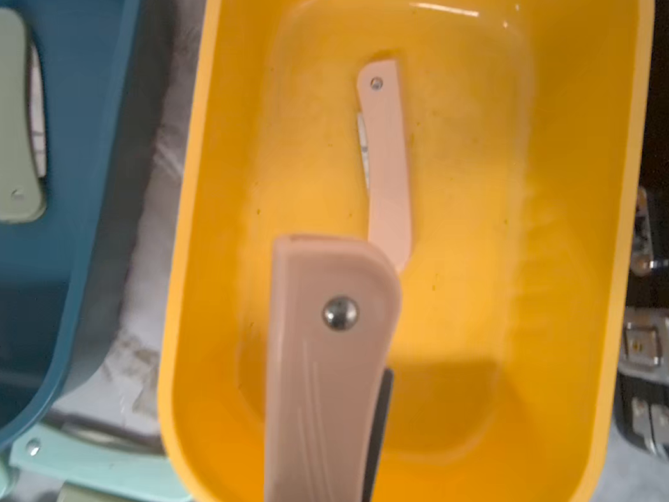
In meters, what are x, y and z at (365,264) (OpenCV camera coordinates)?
(0.005, 0.002, 0.066)

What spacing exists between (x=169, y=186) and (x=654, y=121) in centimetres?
22.0

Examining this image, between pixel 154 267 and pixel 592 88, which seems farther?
pixel 154 267

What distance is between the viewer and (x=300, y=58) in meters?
0.228

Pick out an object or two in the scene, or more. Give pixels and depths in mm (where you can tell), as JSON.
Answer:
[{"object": "yellow tub", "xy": [629, 179], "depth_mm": 163}, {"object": "green knife", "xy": [8, 111], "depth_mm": 211}, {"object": "pink knife", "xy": [327, 390]}]

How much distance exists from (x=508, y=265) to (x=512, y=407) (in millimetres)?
65

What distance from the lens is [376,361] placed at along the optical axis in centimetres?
7.1

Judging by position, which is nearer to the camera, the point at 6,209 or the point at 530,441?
the point at 530,441

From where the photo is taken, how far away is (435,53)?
0.758ft

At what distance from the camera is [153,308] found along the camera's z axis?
21.6 centimetres

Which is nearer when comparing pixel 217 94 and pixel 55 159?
pixel 217 94

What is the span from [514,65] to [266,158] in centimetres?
13.3

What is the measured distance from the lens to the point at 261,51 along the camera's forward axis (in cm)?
21.4

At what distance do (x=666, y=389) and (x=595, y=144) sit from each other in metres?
0.099

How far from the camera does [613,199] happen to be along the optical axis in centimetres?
16.6

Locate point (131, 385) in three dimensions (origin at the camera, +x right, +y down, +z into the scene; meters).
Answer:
(-0.105, 0.065, 0.212)

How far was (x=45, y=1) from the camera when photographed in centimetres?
22.7

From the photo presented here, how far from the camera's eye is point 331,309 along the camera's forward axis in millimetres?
69
